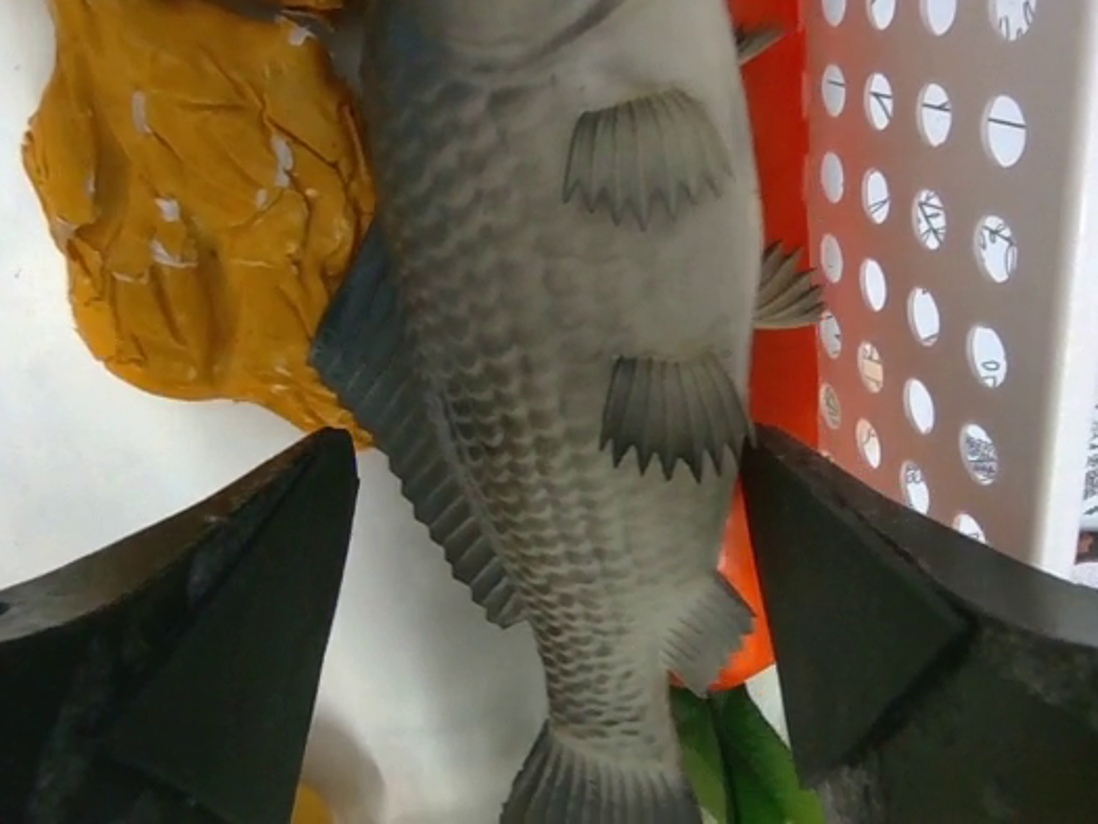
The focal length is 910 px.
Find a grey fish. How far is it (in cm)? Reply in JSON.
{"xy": [563, 285], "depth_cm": 11.1}
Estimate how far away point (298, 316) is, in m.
0.15
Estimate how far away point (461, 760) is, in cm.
22.5
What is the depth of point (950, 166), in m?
0.12
